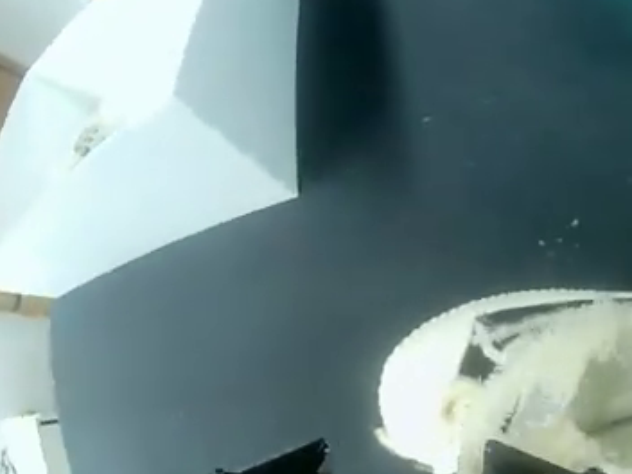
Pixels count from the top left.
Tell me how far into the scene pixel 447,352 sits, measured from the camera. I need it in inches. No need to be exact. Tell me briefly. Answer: From the viewpoint of this photo, pixel 447,352 is 7 in away.
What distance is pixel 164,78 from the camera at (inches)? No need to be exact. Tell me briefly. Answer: Relative to the camera, pixel 164,78 sits at a depth of 6 in.
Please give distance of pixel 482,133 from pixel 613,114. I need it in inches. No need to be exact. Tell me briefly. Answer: A string stretched from pixel 482,133 to pixel 613,114 would measure 4 in.
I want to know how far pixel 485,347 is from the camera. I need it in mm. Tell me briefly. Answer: Pixel 485,347 sits 156 mm from the camera.
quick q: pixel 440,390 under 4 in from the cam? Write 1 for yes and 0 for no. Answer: 0
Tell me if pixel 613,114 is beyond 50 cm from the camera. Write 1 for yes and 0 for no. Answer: 0
